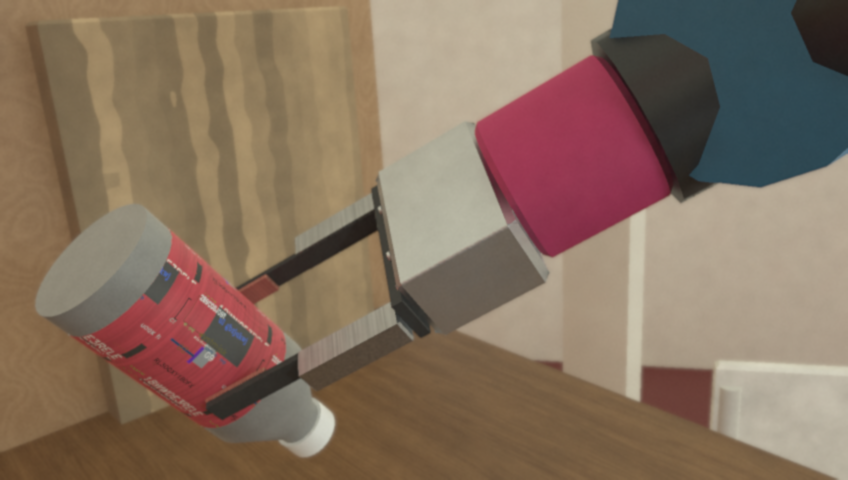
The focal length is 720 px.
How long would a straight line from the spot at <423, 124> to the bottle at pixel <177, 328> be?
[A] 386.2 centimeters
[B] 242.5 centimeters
B
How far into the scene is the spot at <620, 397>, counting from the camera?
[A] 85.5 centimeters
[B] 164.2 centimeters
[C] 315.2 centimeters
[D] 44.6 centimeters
A
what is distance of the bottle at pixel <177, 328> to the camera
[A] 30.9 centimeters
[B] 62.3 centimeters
A
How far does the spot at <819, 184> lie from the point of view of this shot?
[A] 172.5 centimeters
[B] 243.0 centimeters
B
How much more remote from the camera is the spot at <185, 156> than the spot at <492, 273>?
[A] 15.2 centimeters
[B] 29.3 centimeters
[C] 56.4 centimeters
C
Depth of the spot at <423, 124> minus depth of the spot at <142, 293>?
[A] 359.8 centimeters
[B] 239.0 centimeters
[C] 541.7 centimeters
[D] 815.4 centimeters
B
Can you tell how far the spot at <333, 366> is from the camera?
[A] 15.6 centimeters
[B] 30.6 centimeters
B
